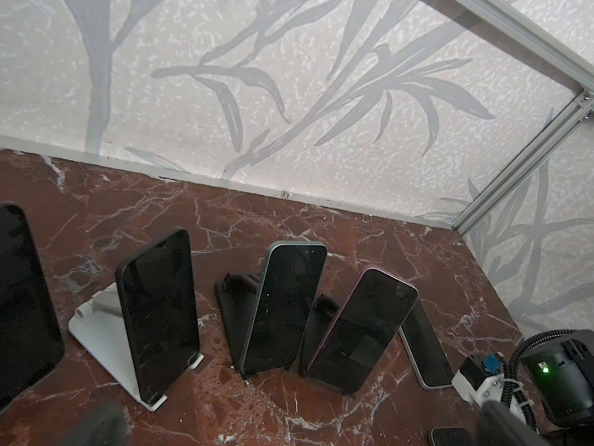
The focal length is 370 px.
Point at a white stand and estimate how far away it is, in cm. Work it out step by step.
Position in the image: (99, 329)
Endpoints: (89, 300), (133, 397)
Size in the image = √((133 - 89)² + (397 - 300)²) = 107 px
True size ≈ 9.8 cm
Distance from the camera = focal length × true size / size in the image = 370 × 9.8 / 107 = 33.9 cm
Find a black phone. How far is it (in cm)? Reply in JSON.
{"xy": [154, 276], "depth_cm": 30.4}
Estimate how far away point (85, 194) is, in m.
0.48
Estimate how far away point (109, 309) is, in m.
0.36
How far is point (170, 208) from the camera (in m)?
0.53
